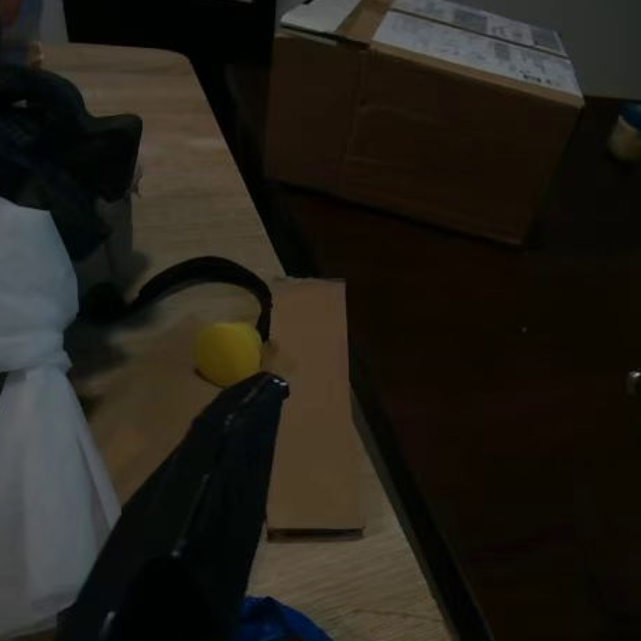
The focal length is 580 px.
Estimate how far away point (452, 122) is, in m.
0.385
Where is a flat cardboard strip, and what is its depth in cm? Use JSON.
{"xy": [311, 398], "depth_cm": 25.8}
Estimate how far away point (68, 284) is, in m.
0.196
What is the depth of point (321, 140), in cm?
40.8
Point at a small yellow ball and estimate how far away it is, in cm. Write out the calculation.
Location: (226, 352)
Edge pixels: (194, 355), (261, 355)
Size in the image = 261 − 194 = 67 px
Physical size ≈ 2.9 cm
Distance from the camera = focal length × physical size / size in the image = 580 × 2.9 / 67 = 25.1 cm
